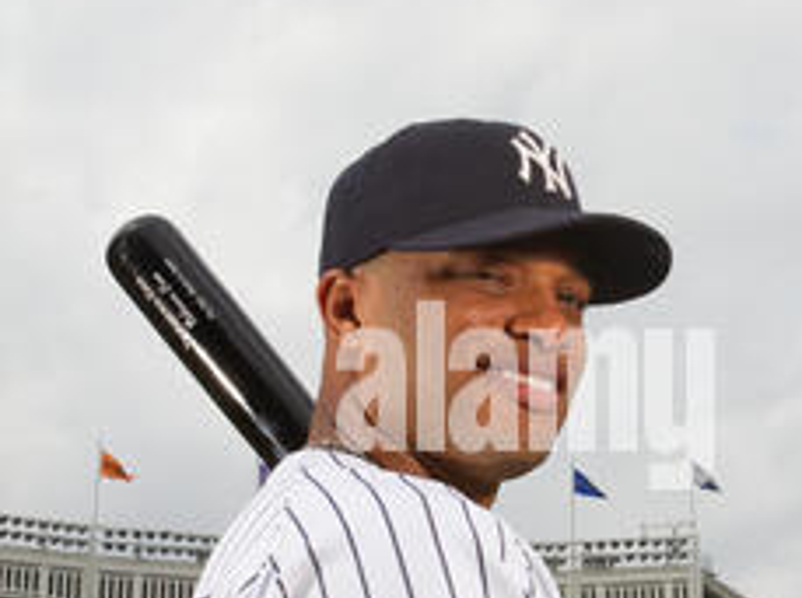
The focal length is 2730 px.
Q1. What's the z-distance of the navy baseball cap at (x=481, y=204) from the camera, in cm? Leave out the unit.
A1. 198.0

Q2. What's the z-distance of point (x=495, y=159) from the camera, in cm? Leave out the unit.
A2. 200.3

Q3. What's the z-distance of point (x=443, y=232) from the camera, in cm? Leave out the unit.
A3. 196.7

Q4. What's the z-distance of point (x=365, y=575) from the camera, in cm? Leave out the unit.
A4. 173.2

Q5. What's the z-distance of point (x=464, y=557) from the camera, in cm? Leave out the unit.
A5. 175.1

